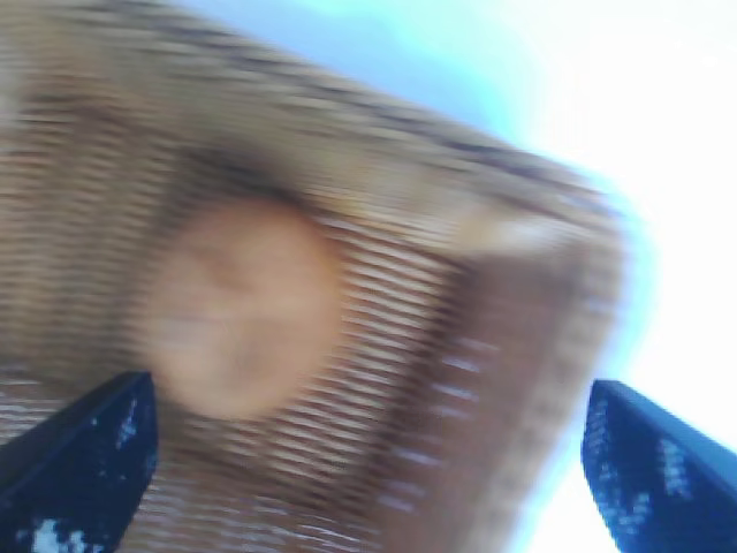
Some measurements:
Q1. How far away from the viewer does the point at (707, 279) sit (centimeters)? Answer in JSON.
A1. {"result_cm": 26.3}

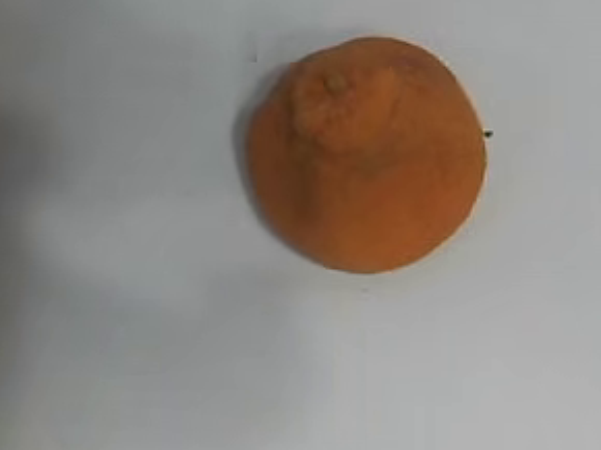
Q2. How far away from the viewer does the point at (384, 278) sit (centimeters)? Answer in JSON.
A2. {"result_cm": 35.7}

